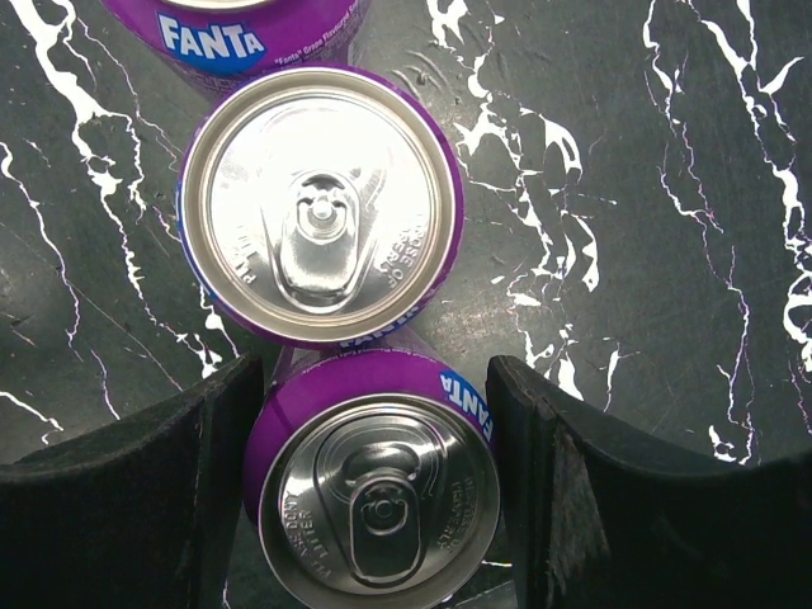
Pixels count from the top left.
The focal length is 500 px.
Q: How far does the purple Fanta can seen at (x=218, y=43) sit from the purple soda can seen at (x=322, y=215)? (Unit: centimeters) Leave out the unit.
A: 4.0
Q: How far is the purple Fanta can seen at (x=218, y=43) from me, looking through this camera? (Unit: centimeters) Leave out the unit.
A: 9.8
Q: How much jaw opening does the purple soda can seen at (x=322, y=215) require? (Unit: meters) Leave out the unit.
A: 0.057
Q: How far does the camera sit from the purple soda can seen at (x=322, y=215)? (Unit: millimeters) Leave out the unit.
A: 100
